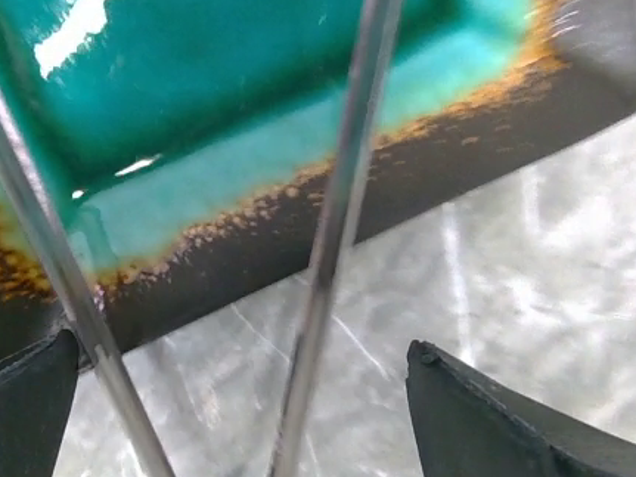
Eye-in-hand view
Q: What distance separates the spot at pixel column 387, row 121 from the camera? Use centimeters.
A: around 16.9 centimeters
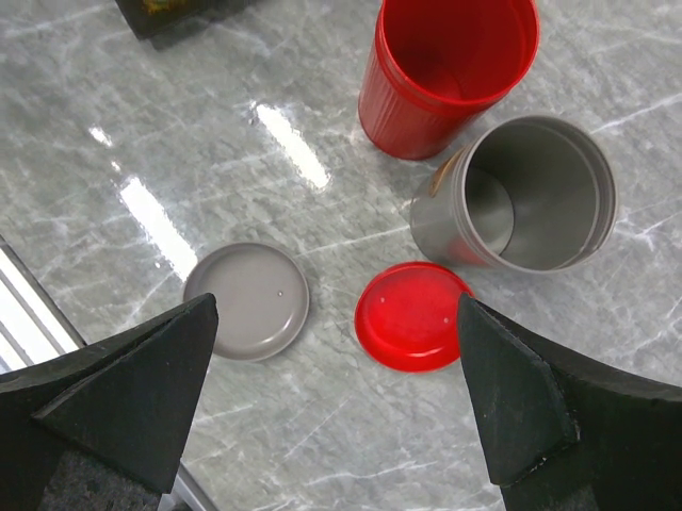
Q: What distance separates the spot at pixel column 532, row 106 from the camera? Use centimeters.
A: around 42.8 centimeters
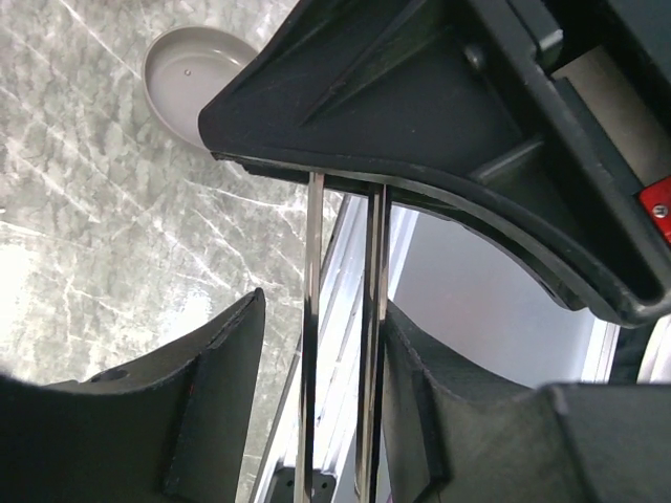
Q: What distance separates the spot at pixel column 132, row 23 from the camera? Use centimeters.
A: around 31.7 centimeters
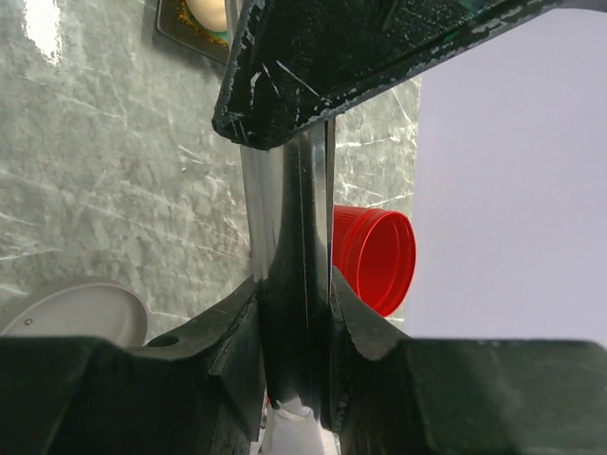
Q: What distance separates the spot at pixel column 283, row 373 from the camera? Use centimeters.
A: around 11.0 centimeters
